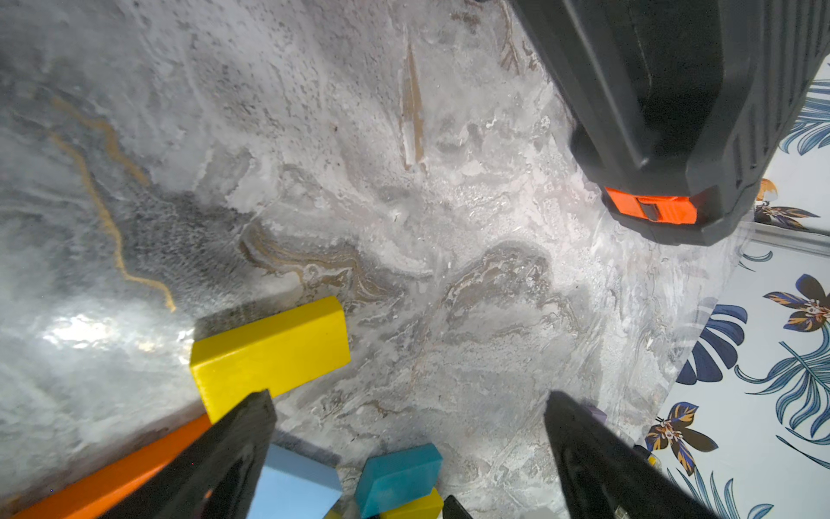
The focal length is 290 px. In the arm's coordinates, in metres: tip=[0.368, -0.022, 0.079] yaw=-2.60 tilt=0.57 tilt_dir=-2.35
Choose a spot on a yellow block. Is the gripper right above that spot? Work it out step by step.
Yellow block: at (269, 355)
Going straight down, the gripper lands at: (350, 326)
Gap right in the picture ≈ -0.035 m
Gap up in the picture ≈ -0.001 m
Picture right, in the arm's axes = (cos(yaw), sin(yaw)) = (cos(-2.60), sin(-2.60)) = (-0.857, -0.516)
Picture up, in the arm's axes = (-sin(yaw), cos(yaw)) = (0.516, -0.857)
Move = gap right × picture right + gap up × picture up = -0.035 × (-0.857, -0.516) + (-0.001) × (0.516, -0.857) = (0.029, 0.019) m
Goal = tip + move = (0.368, -0.022) + (0.029, 0.019) = (0.397, -0.003) m
Distance to move = √(0.029² + 0.019²) = 0.035 m
Lined up (within 0.02 m)? 0.035 ≥ 0.02, so no
